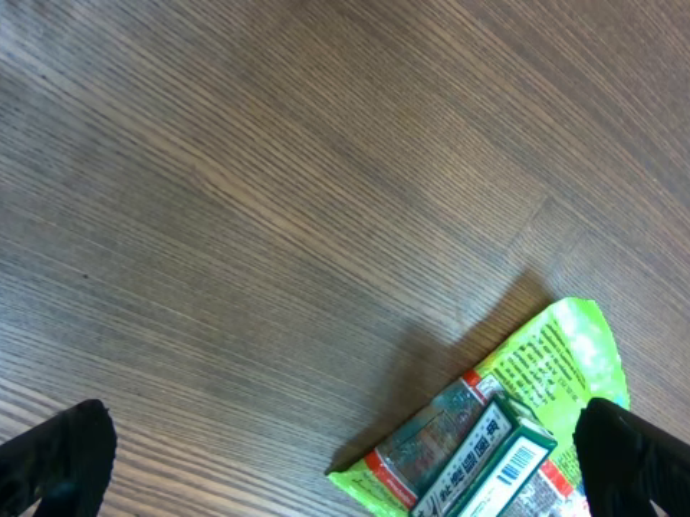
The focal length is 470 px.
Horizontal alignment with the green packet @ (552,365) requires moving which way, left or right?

right

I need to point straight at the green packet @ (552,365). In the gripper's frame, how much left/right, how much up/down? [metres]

right: 0.119; down: 0.102

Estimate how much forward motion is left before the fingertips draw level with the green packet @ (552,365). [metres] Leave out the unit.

0.145

